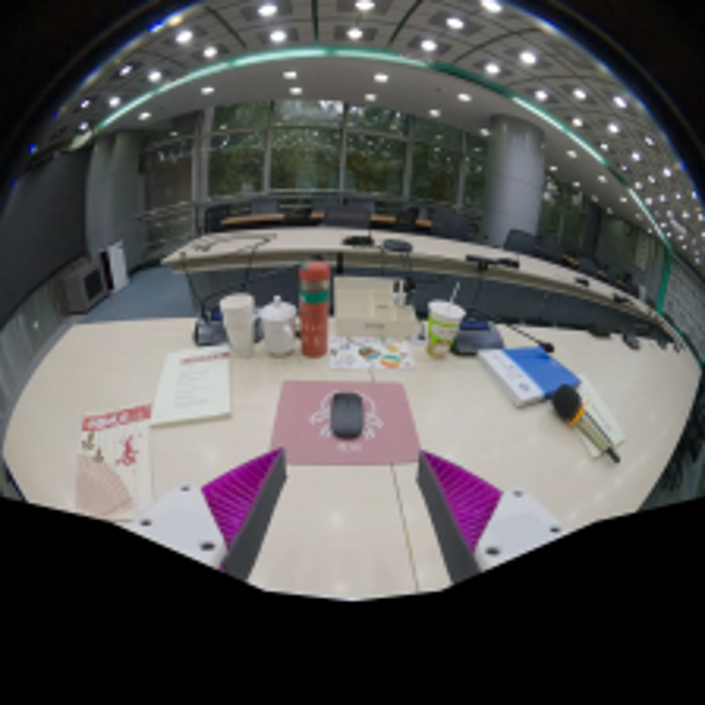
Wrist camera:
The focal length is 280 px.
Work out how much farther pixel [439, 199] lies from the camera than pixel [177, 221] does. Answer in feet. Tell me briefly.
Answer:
Pixel [439, 199] sits deeper in the scene than pixel [177, 221], by 3.0 feet.
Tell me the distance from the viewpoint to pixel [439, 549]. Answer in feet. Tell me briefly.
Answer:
The distance from the camera to pixel [439, 549] is 1.0 feet.
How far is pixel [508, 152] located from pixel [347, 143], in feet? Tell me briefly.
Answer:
Pixel [508, 152] and pixel [347, 143] sit about 9.2 feet from each other.
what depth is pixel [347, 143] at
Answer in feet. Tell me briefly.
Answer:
Pixel [347, 143] sits 12.8 feet from the camera.
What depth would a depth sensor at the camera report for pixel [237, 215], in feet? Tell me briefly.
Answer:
Measured from the camera, pixel [237, 215] is 11.9 feet away.
